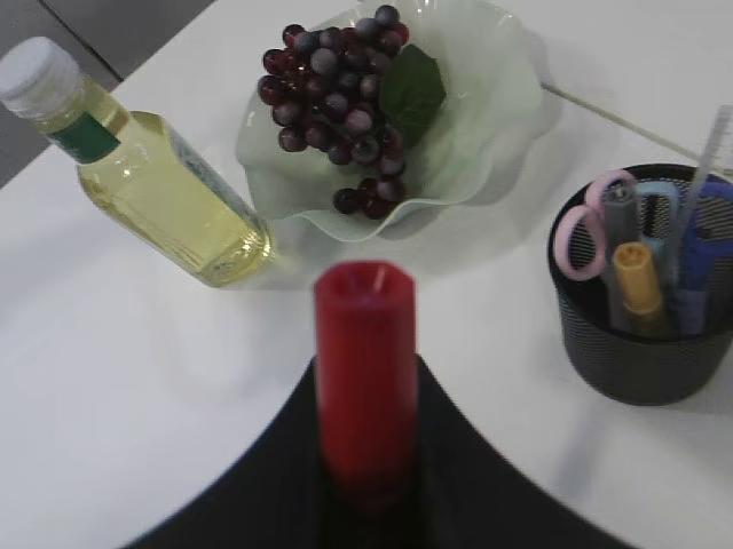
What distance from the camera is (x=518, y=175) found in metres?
0.387

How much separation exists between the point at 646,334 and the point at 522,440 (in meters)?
0.108

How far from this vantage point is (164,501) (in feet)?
1.197

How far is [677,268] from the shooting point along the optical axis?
0.246 m

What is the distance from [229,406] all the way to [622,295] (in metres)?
0.266

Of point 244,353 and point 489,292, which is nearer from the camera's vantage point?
point 489,292

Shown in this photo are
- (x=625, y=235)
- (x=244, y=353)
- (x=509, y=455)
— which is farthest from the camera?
(x=244, y=353)

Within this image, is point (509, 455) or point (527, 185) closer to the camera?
point (509, 455)

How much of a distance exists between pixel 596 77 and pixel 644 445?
9.97 inches

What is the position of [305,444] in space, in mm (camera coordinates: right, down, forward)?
(-9, 28, 83)

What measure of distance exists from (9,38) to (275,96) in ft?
2.262

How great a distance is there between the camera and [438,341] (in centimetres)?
34.9

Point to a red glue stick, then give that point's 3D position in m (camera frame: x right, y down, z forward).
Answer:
[364, 366], at (-0.001, 0.014, 0.071)

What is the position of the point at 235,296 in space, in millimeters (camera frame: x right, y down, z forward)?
(-101, 33, 425)

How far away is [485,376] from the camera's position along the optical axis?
0.329 m

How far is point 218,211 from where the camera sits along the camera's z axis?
38.4 cm

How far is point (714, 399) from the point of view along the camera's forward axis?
283 mm

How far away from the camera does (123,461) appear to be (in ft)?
1.283

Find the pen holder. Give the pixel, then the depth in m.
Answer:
(641, 356), 0.226 m
